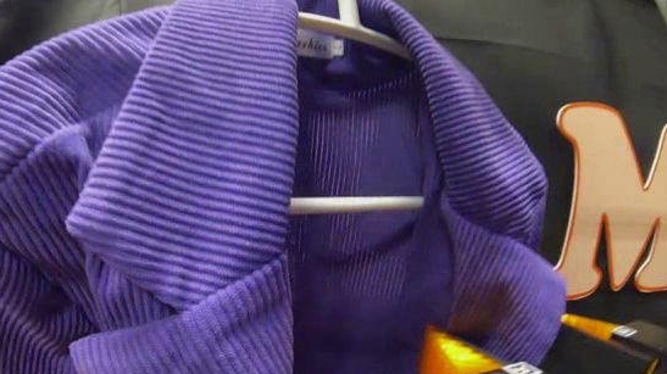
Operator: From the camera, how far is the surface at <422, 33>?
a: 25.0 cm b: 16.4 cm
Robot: b
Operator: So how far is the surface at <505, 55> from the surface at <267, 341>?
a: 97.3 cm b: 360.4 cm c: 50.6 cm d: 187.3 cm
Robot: c
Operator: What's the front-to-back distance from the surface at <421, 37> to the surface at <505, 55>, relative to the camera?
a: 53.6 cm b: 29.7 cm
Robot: b
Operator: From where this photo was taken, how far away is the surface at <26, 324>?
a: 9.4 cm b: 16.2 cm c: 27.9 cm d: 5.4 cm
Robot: a
